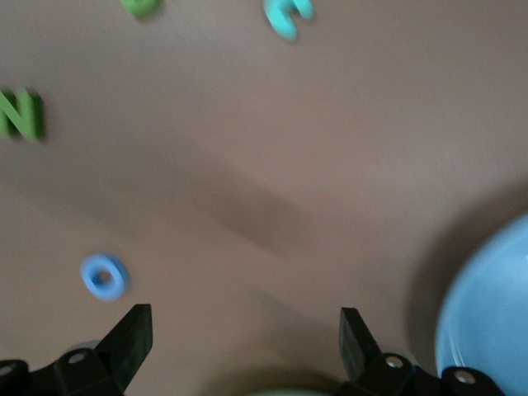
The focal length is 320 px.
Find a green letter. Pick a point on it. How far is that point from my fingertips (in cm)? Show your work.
Where the fingertips would meet: at (246, 322), depth ≈ 16.4 cm
Green letter: at (21, 111), depth ≈ 21.7 cm
Ahead = object depth - fingertip depth = 21.7 - 16.4 = 5.3 cm
Right of the fingertips ≈ -15.8 cm
Down from the fingertips ≈ -12.4 cm
Straight-line distance = sqrt(ahead^2 + right^2 + down^2) = sqrt(5.3^2 + (-15.8)^2 + (-12.4)^2) = 20.8 cm
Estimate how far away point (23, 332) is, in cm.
26.8
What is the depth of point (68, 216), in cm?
23.7
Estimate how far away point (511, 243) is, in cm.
19.1
